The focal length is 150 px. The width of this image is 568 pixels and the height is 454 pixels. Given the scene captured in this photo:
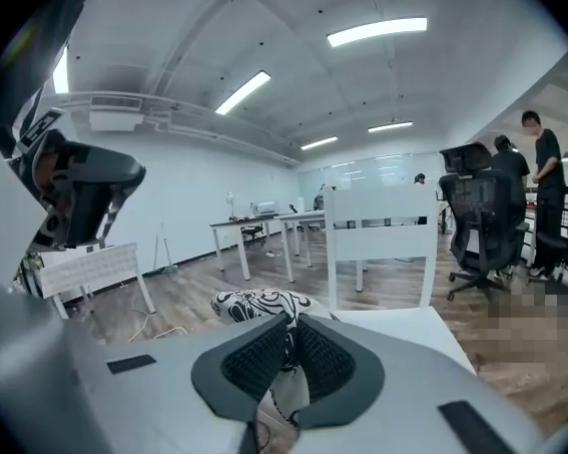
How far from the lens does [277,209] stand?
2.462 metres

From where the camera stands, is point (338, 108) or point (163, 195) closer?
point (163, 195)

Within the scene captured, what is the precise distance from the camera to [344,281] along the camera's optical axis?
4.939 ft

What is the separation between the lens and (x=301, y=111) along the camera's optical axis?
12.393 ft

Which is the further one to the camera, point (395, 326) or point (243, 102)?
point (243, 102)

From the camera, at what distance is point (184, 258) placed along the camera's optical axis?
9.623 ft

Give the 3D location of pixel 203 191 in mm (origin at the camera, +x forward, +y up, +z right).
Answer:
(3353, 845, -1902)

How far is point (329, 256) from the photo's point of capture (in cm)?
47.0

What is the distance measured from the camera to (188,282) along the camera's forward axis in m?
1.933

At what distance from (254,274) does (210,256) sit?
6.023 ft

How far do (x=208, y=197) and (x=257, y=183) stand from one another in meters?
1.664

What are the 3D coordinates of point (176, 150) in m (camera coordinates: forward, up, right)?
(2.837, 1.722, -2.400)

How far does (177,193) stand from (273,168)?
3.266 meters

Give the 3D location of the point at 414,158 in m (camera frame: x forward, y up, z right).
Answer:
(3.663, 2.266, 4.110)

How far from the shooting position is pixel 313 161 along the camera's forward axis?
5604mm

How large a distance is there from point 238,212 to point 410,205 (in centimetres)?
406.2

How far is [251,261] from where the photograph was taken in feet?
8.766

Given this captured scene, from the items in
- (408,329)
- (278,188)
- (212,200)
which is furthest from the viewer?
(278,188)

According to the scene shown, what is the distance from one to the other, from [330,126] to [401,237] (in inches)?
218.10

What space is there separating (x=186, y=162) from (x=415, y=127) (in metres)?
6.607

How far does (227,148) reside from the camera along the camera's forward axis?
3.843m

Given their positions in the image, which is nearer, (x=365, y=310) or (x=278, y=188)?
(x=365, y=310)

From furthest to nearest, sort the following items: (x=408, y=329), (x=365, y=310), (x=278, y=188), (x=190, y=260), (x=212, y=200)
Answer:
(x=278, y=188) → (x=212, y=200) → (x=190, y=260) → (x=365, y=310) → (x=408, y=329)
